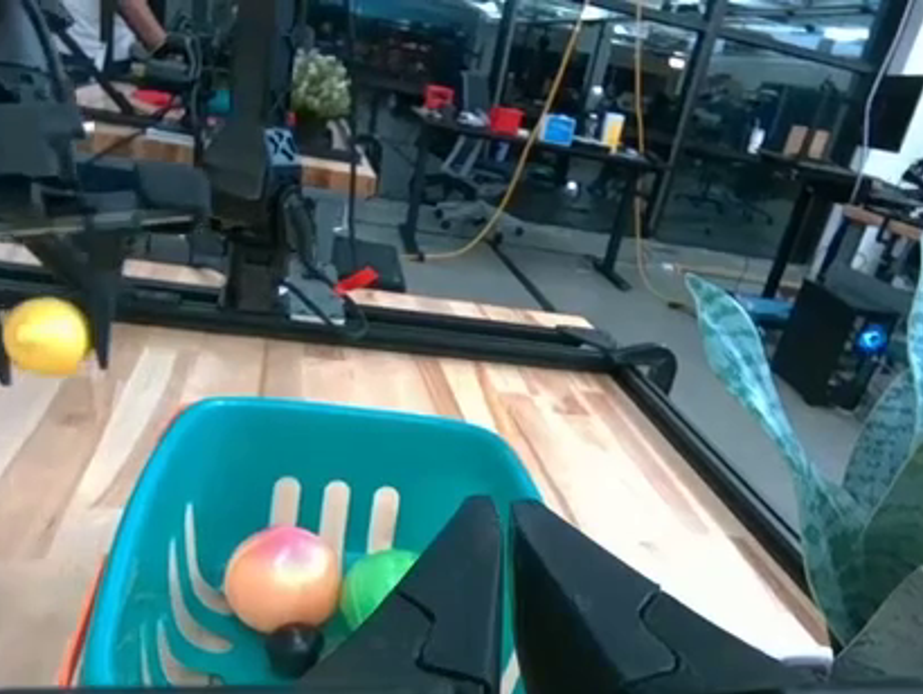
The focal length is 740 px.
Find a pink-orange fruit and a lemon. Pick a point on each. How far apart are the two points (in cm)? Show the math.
Pink-orange fruit: pixel (282, 577), depth ≈ 39.5 cm
Lemon: pixel (48, 339), depth ≈ 38.3 cm
Difference across the image ≈ 17.5 cm
Depth difference = 39.5 − 38.3 = 1.2 cm
Straight-line distance = √(difference across the image² + depth difference²) = √(17.5² + 1.2²) = 17.5 cm
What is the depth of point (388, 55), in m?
3.576
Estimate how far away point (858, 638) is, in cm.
27.8
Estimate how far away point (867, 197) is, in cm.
357.2
